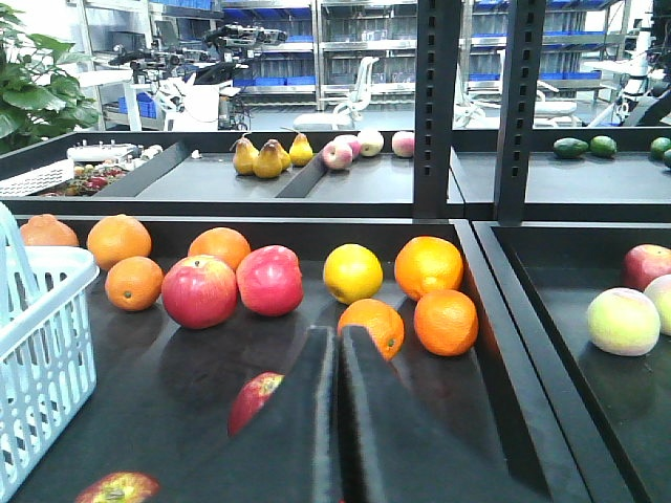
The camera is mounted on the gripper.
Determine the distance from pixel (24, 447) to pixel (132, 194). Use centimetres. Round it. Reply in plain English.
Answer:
Roughly 87 cm in a straight line.
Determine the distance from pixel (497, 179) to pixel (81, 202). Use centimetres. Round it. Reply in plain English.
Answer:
Roughly 76 cm in a straight line.
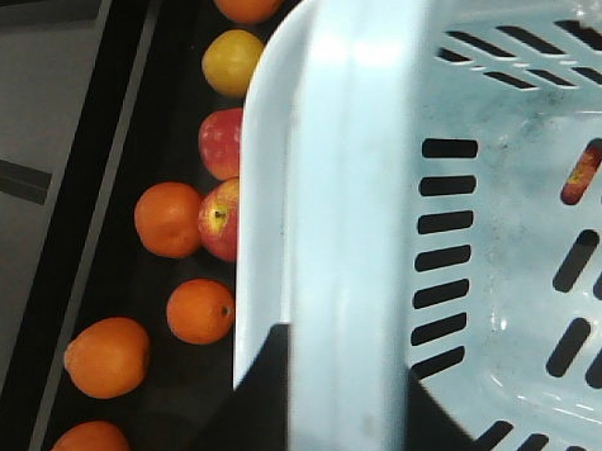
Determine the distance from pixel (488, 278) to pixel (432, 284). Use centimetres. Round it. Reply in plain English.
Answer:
Roughly 4 cm in a straight line.
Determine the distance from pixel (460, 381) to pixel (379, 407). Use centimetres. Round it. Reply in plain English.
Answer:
Roughly 24 cm in a straight line.
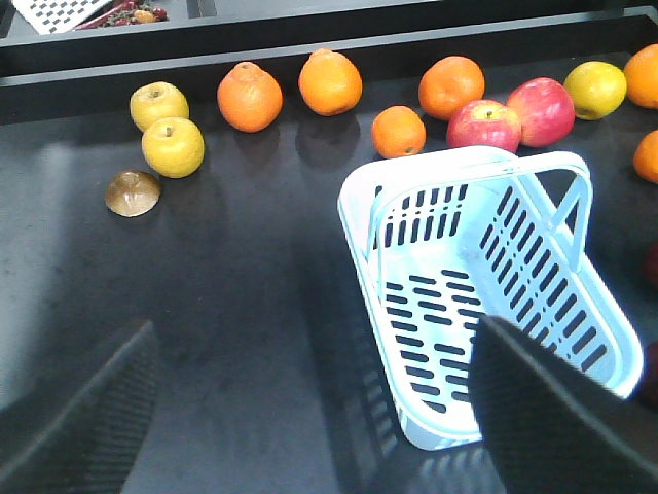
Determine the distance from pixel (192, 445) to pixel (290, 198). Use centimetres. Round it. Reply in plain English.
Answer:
Roughly 33 cm in a straight line.
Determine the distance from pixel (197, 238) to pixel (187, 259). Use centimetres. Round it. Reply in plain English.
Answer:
Roughly 3 cm in a straight line.
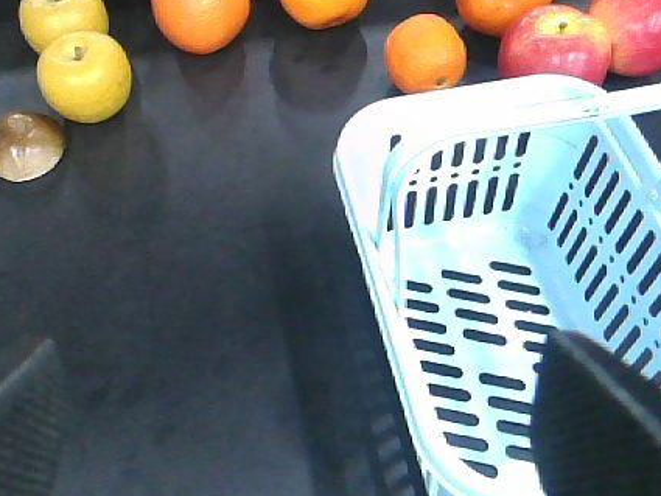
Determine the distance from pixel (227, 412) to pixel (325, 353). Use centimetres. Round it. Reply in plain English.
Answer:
Roughly 8 cm in a straight line.
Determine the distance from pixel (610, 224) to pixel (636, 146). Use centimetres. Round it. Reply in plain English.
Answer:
Roughly 9 cm in a straight line.
